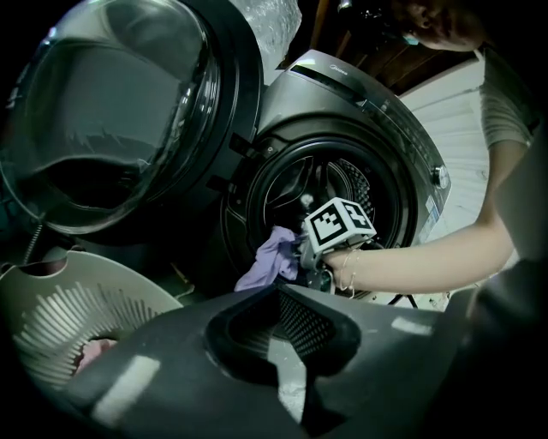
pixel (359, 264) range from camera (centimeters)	15.8
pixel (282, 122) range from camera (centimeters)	22.6
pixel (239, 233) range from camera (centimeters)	31.5
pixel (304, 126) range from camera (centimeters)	22.8
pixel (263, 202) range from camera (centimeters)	29.6
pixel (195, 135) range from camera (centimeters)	13.7
